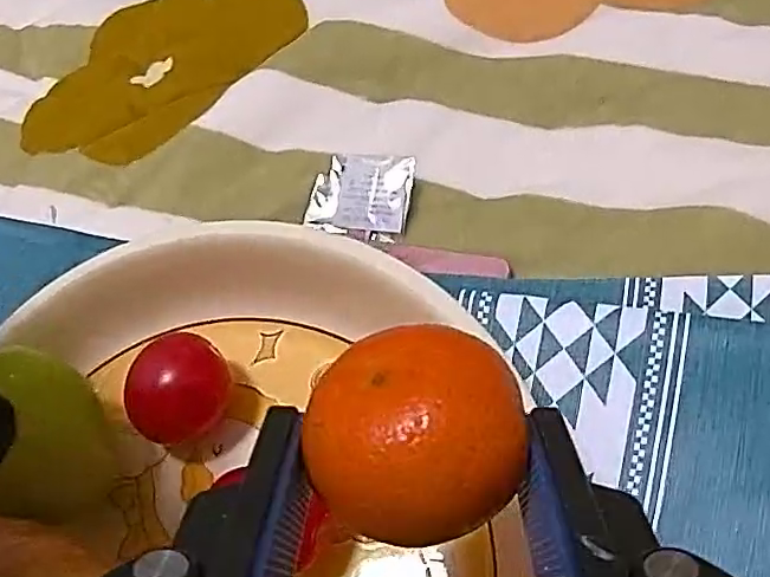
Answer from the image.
Does the small orange fruit at column 416, row 420 measure less than 80 millimeters from side to side? Answer yes or no. Yes
Along the viewing direction, how far away is the small orange fruit at column 416, row 420? A rough figure will do. That's 99 millimeters.
